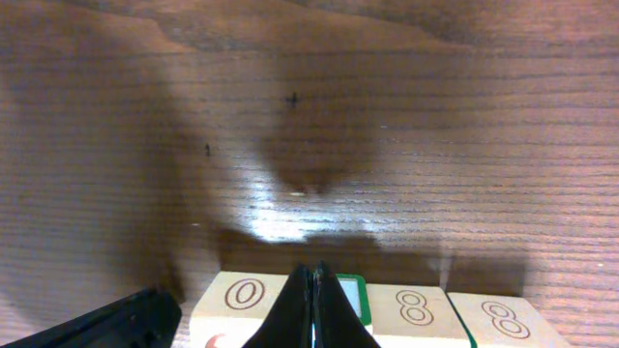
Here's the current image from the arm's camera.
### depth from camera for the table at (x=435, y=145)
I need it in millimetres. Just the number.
113

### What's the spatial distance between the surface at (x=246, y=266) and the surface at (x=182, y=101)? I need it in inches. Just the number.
2.7

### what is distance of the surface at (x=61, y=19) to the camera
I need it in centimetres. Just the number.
11.4

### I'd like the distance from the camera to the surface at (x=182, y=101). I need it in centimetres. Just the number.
11.7

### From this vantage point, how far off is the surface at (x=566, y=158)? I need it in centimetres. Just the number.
11.0

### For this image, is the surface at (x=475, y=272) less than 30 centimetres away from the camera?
yes

